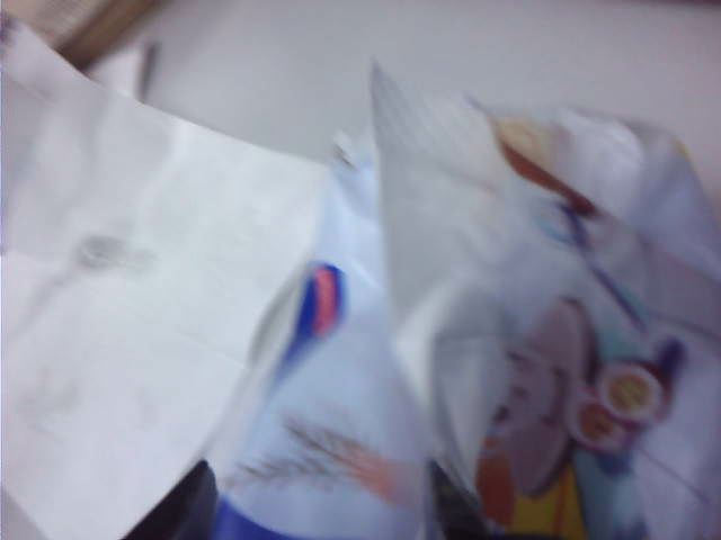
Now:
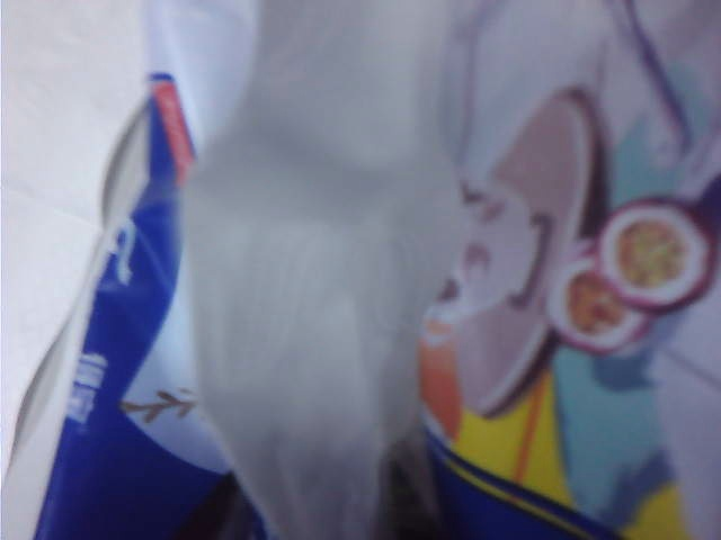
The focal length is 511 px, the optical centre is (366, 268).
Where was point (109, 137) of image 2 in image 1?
[271, 301]
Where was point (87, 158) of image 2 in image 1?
[254, 314]
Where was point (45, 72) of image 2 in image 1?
[232, 255]
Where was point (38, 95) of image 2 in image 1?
[226, 270]
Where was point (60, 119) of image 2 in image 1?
[239, 287]
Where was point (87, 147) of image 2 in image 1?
[255, 307]
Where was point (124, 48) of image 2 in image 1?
[288, 242]
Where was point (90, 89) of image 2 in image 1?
[262, 268]
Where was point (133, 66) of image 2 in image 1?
[293, 254]
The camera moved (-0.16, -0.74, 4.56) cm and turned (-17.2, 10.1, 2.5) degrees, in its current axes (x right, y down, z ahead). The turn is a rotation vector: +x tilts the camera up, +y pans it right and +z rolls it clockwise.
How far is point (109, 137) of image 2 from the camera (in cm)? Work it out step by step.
In image 1: (271, 301)
Lens distortion: small
Without the rotation = (271, 301) rotated by (17.2, -10.1, -2.5) degrees = (167, 149)
Shift in x = 167 - 109 = 58 px
Pixels from centre = 167 - 366 = -199 px
Depth = (focal length × move right - pixels from centre × move ahead) / shift = (511 × (-0.16) - (-199) × 4.56) / 58 = (-81.76 - (-907.44)) / 58 = 825.68 / 58 = 14.2 cm
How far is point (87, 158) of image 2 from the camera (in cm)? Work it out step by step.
In image 1: (254, 314)
Lens distortion: small
Without the rotation = (254, 314) rotated by (17.2, -10.1, -2.5) degrees = (150, 164)
Shift in x = 150 - 87 = 63 px
Pixels from centre = 150 - 366 = -216 px
Depth = (focal length × move right - pixels from centre × move ahead) / shift = (511 × (-0.16) - (-216) × 4.56) / 63 = (-81.76 - (-984.96)) / 63 = 903.2 / 63 = 14.3 cm
